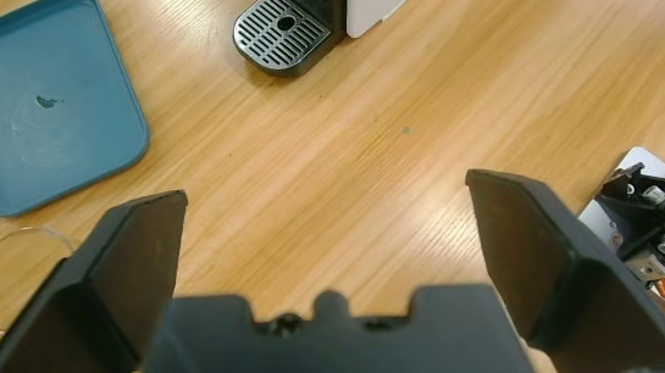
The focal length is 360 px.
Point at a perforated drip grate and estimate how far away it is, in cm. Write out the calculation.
Pixel: (276, 33)
Opposite edges: (251, 59), (302, 8)
Apparent span = √((302 - 251)² + (59 - 8)²) = 72 px
True span ≈ 7.5 cm
Depth = focal length · true span / apparent span = 360 · 7.5 / 72 = 37.5 cm
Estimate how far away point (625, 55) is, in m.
0.366
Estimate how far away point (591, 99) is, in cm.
35.5
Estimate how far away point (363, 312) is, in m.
0.310
